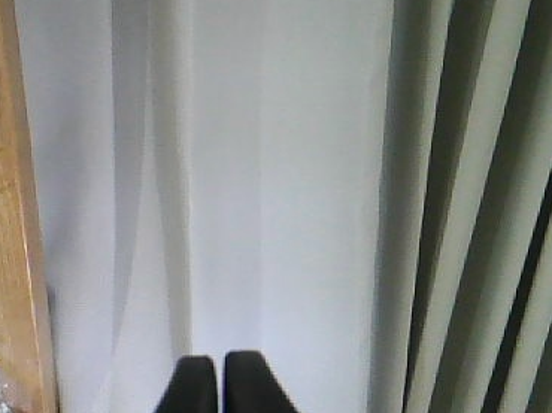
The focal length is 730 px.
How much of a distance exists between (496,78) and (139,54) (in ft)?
1.42

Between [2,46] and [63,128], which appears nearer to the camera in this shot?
[2,46]

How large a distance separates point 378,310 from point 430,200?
0.17 m

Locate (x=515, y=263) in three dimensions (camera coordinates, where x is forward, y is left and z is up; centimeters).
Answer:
(105.7, -32.9, -7.9)

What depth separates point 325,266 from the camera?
899 millimetres

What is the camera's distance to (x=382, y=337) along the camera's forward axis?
3.526 feet

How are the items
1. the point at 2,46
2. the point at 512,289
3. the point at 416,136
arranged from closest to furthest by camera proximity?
1. the point at 2,46
2. the point at 416,136
3. the point at 512,289

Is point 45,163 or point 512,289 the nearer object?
point 45,163

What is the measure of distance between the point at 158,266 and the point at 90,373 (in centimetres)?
17.2

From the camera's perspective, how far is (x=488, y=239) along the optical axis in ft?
3.54

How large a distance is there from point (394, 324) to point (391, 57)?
388 mm

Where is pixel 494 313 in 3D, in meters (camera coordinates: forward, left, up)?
(1.095, -0.313, -0.155)

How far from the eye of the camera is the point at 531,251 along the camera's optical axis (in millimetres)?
1072

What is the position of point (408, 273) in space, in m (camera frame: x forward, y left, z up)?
(1.029, -0.180, -0.092)

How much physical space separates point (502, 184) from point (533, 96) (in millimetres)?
131

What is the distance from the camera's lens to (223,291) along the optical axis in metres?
0.87

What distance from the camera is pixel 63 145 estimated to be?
84.1 centimetres

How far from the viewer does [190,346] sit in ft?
2.85

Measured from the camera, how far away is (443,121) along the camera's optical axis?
98.1cm

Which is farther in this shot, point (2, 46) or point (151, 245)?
point (151, 245)

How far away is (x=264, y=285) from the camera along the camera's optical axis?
2.970 ft

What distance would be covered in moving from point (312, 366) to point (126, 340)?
0.782 ft

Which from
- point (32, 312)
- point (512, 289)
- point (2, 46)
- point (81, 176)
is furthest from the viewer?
point (512, 289)
